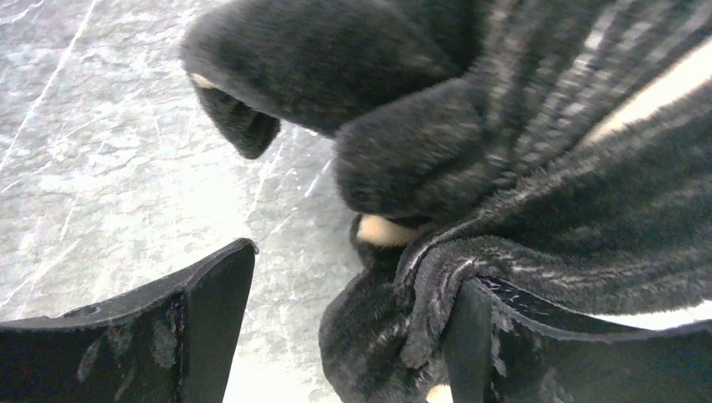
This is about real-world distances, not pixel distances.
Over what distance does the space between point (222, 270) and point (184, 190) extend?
254mm

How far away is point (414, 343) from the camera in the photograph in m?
0.135

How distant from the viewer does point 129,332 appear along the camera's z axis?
0.068 metres

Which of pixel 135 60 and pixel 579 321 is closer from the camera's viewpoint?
pixel 579 321

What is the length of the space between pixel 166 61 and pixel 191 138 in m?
0.092

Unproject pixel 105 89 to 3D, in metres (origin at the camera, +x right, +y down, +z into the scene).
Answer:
(-0.246, -0.113, 0.354)

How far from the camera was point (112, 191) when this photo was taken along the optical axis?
0.330 metres

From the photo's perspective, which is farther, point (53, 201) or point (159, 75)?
point (159, 75)

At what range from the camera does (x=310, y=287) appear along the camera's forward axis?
326mm

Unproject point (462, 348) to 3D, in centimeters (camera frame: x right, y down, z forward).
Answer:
(3.1, 4.2, 10.4)

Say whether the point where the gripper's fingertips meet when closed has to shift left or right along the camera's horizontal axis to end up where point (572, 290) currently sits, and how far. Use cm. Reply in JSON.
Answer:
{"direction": "right", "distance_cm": 7.7}

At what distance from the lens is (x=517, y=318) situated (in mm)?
72

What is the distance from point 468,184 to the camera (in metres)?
0.114

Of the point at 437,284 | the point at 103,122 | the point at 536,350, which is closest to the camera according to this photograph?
the point at 536,350

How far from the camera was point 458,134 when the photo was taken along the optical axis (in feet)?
0.347

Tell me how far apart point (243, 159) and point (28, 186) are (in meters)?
0.192

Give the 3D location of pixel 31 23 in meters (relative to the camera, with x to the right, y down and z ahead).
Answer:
(-0.328, -0.183, 0.364)

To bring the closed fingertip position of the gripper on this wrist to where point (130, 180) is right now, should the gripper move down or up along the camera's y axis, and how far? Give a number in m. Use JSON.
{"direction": "up", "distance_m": 0.040}

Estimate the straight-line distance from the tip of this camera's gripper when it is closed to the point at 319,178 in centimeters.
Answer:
20.9

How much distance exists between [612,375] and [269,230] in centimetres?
30.8

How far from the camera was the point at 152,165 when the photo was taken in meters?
0.339

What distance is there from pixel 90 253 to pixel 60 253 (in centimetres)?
2.5

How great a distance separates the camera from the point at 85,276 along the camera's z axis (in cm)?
30.9

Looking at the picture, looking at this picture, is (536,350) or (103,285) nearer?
(536,350)

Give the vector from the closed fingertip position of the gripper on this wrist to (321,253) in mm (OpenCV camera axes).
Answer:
(-25, 28, 185)

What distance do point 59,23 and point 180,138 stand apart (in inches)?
7.17

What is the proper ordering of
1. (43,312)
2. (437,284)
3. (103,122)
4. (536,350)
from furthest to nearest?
(103,122)
(43,312)
(437,284)
(536,350)
